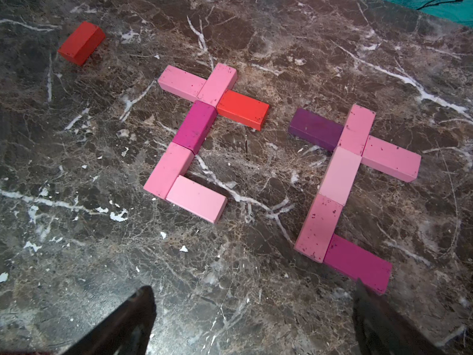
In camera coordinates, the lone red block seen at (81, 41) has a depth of 293mm.
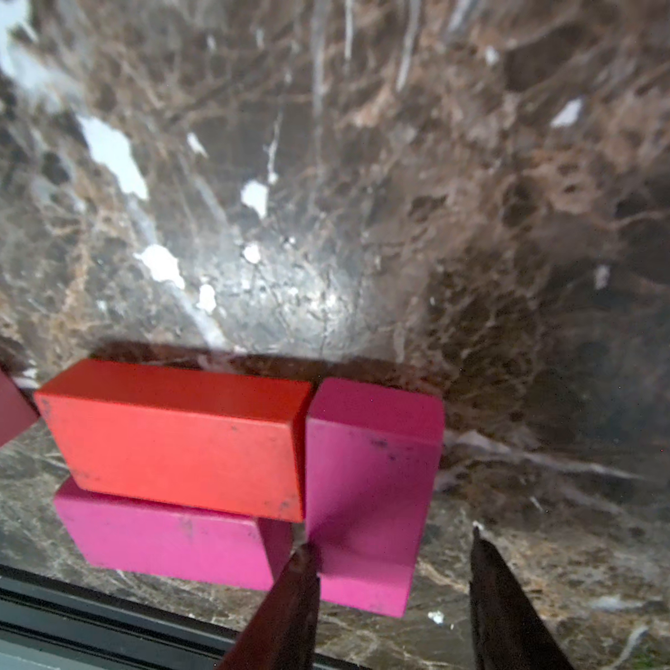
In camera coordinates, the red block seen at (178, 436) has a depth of 83mm.
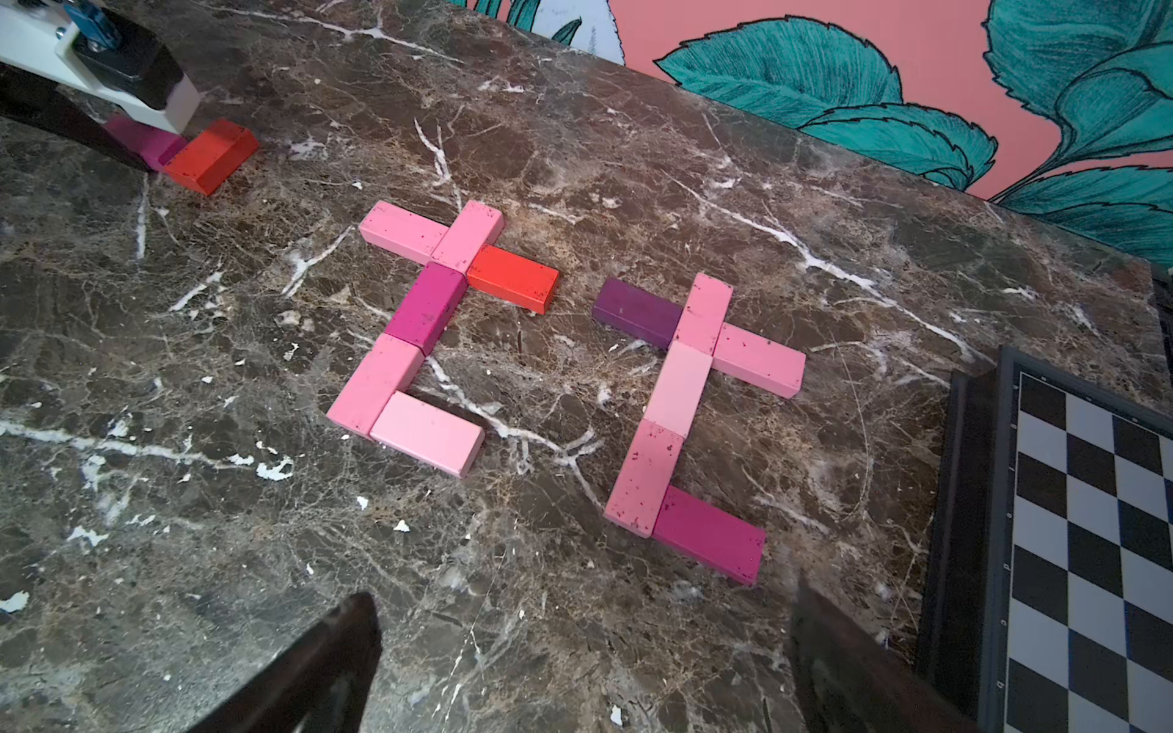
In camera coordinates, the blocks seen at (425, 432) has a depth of 248mm.
